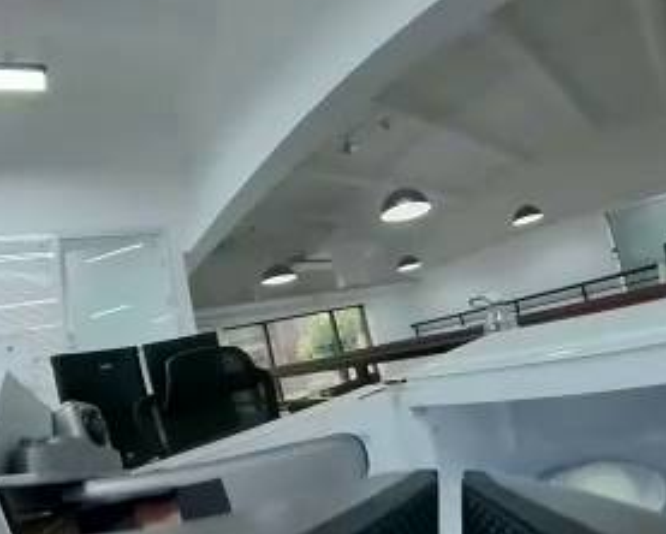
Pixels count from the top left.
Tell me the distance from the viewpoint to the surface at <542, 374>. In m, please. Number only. 0.251
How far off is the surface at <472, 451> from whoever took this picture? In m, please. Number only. 0.443
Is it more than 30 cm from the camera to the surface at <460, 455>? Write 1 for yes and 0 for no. 1
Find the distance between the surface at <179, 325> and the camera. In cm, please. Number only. 313.7
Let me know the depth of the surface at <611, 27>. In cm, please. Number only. 234.5
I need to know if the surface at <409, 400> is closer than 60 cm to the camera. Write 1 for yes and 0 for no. 1
